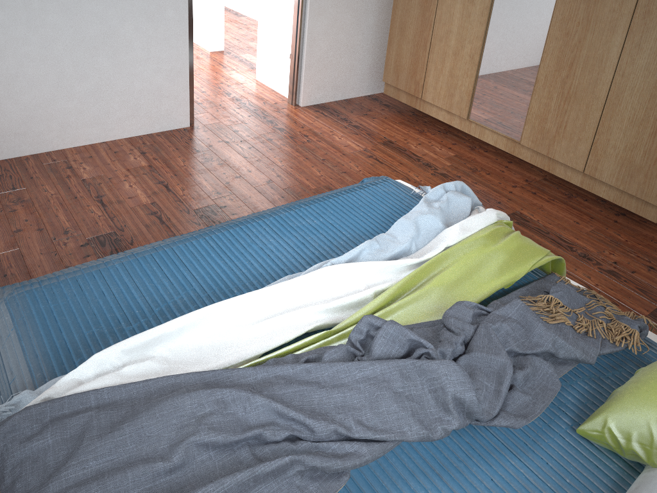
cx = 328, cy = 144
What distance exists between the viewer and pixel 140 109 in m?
3.63

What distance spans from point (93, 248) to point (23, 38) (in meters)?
1.31

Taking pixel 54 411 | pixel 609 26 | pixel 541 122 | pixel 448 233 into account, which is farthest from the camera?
pixel 541 122

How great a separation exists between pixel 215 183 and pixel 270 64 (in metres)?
1.76

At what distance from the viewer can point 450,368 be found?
1401mm

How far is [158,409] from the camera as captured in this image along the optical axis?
51.6 inches

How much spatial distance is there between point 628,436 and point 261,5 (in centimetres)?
398

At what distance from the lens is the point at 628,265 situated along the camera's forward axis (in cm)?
283

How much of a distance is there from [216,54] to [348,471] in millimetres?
4711

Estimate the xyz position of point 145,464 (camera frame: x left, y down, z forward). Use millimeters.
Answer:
(390, 683, 1197)

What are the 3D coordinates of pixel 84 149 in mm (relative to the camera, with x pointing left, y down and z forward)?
(1500, 31, 3441)

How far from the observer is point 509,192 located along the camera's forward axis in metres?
3.44

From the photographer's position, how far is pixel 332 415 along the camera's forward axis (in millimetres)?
1360

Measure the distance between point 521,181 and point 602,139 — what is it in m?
0.61

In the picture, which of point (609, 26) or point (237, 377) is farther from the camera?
point (609, 26)

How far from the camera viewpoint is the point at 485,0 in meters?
3.58

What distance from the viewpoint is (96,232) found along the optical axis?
8.79 feet

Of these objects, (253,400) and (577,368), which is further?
(577,368)

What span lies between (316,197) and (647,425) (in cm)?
155

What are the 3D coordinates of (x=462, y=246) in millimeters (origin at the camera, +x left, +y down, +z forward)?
(-517, 389, 2153)

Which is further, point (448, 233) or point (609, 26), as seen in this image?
point (609, 26)

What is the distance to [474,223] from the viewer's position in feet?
7.52

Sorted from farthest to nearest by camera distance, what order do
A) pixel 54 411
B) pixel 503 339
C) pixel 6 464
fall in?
pixel 503 339, pixel 54 411, pixel 6 464
